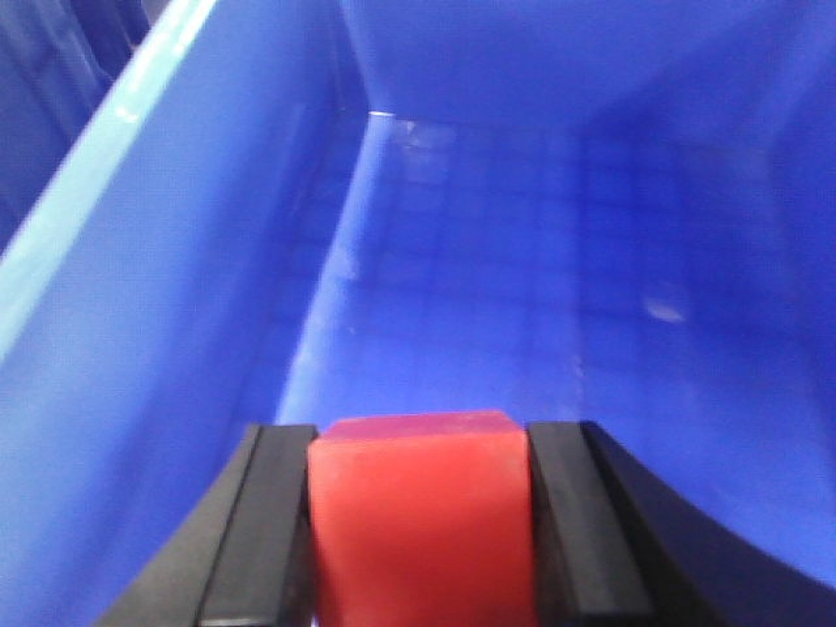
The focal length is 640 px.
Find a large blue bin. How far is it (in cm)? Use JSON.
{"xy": [541, 209], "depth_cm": 43.1}
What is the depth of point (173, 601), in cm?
7.2
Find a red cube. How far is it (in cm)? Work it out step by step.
Location: (422, 497)
Opposite edges: (314, 528), (531, 517)
Size in pixels = √((531 - 314)² + (528 - 517)²) = 217 px
Real size ≈ 3.2 cm
Depth = focal length · real size / size in pixels = 640 · 3.2 / 217 = 9.4 cm
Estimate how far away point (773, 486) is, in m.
0.324
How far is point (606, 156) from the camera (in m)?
0.459
